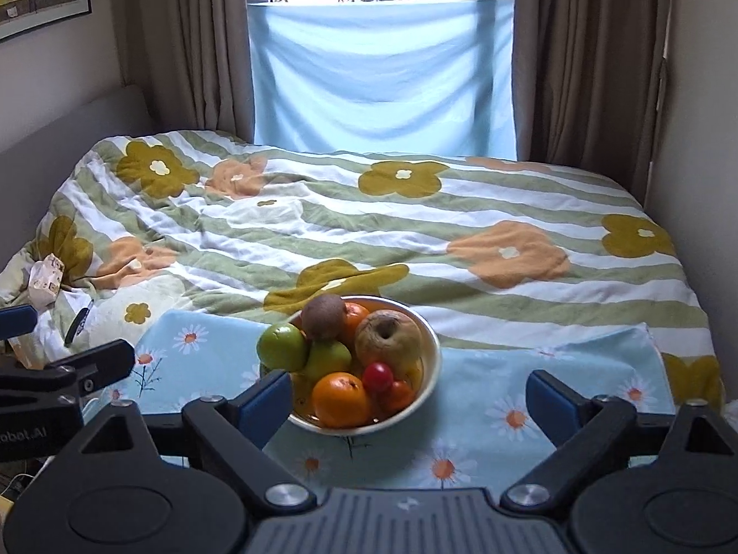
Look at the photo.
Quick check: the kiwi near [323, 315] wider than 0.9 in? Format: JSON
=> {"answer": true}
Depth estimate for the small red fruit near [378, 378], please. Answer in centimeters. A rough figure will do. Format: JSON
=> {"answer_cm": 39}
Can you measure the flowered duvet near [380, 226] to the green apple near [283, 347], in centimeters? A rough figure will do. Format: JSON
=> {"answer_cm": 69}
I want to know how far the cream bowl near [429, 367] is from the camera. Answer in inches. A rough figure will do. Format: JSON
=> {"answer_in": 17}
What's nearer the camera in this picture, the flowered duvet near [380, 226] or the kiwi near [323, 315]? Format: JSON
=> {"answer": "kiwi"}
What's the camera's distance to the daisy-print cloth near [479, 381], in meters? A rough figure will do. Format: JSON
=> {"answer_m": 0.45}
